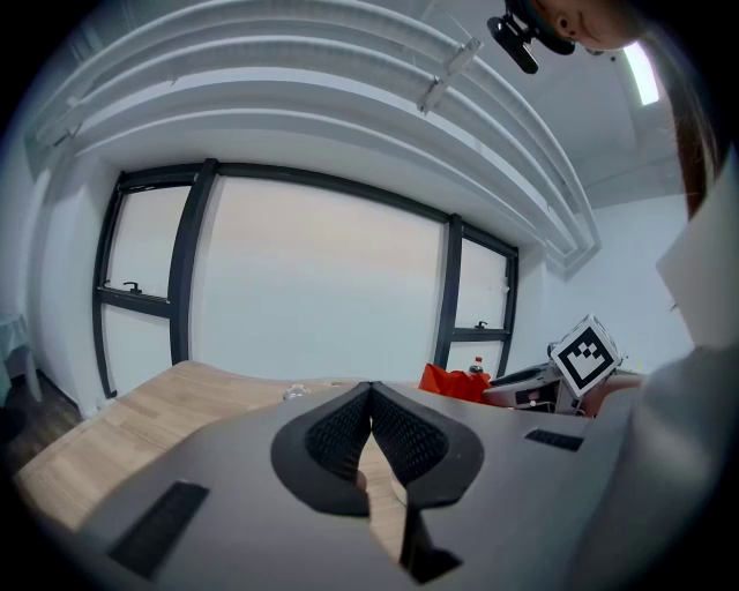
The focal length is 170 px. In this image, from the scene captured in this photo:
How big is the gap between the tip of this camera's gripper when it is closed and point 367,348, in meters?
1.000

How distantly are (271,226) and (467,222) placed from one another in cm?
139.4

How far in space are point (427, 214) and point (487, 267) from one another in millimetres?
757

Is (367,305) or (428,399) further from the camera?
(367,305)

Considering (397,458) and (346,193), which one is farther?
(346,193)

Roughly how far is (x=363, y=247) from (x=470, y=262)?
898mm

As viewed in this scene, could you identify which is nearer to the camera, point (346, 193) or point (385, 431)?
point (385, 431)

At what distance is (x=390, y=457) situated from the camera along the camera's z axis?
0.079 metres

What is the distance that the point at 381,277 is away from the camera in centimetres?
108.9

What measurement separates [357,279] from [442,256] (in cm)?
68.2

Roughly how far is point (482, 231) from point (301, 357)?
1.654 meters

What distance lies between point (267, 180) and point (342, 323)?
98.8cm

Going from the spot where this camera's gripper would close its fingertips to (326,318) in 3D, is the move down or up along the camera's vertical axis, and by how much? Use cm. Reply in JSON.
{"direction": "down", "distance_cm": 6.2}

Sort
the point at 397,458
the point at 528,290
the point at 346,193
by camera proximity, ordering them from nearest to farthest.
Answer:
the point at 397,458 < the point at 346,193 < the point at 528,290

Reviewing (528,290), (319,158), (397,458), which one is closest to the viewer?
(397,458)

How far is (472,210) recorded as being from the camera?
104.3cm

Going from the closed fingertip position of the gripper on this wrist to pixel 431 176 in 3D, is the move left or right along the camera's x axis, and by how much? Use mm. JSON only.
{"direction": "right", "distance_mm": 333}

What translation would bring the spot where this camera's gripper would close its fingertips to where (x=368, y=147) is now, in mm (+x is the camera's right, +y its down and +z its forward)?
(-4, -764, 558)

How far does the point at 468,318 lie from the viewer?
1306 millimetres

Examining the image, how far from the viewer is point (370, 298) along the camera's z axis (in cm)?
106.9

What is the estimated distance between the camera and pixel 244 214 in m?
0.823

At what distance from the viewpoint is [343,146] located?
2.170ft

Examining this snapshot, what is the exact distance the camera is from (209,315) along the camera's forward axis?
2.573 feet

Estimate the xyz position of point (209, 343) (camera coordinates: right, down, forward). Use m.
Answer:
(-0.913, 0.262, 0.784)

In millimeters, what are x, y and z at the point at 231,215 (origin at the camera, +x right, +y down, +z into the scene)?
(-788, -480, 799)

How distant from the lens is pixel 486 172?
850 mm

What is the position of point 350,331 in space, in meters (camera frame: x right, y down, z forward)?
(-0.106, 0.204, 1.037)
